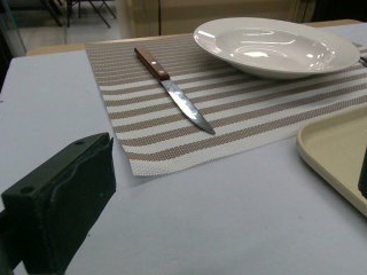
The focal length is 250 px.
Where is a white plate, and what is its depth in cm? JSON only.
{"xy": [267, 46], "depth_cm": 38.6}
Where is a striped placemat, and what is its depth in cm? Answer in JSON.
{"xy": [242, 114], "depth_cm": 24.5}
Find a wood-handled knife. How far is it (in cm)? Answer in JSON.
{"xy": [174, 89], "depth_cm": 26.9}
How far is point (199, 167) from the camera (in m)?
0.19
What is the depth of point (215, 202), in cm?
16.4
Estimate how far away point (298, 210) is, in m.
0.16
